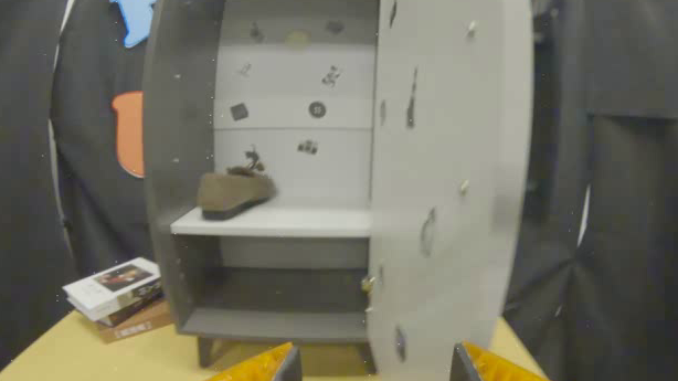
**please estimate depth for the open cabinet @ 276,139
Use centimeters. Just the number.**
81

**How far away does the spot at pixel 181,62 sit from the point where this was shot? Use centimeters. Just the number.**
58

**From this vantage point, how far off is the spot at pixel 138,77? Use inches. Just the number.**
37

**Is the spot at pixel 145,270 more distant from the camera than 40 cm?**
Yep

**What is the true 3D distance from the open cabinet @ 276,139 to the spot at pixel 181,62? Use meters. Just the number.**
0.30

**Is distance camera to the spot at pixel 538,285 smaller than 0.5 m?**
Nope

